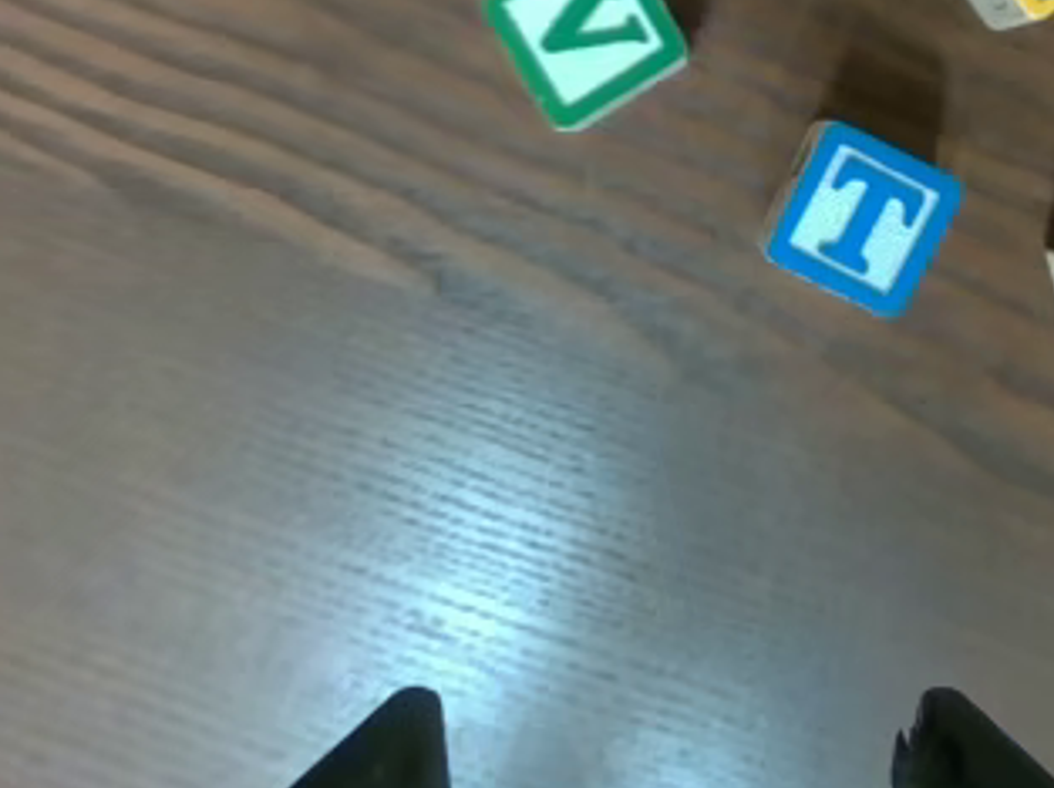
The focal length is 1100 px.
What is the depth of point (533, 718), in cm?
27.5
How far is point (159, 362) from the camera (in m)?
0.256
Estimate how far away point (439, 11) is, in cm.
23.8
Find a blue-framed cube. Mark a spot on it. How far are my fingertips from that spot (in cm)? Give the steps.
Where the fingertips would meet: at (653, 753), depth ≈ 9.5 cm
Blue-framed cube: at (870, 200), depth ≈ 21.5 cm
Ahead = object depth - fingertip depth = 21.5 - 9.5 = 12.0 cm
Right of the fingertips ≈ 4.1 cm
Down from the fingertips ≈ -6.6 cm
Straight-line distance = √(ahead² + right² + down²) = √(12.0² + 4.1² + (-6.6)²) = 14.3 cm
